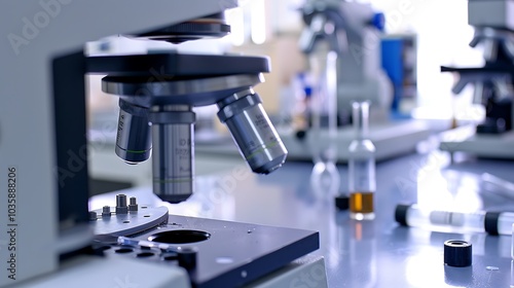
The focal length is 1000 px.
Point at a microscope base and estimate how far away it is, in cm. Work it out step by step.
Pixel: (377, 134)
Endpoints: (286, 146), (429, 135)
Apparent size = √((429 − 286)² + (146 − 135)²) = 143 px
Physical size ≈ 22.0 cm
Depth = focal length × physical size / apparent size = 1000 × 22.0 / 143 = 153.8 cm
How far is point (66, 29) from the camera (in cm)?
79.4
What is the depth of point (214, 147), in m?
1.645
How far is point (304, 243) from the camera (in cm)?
86.7
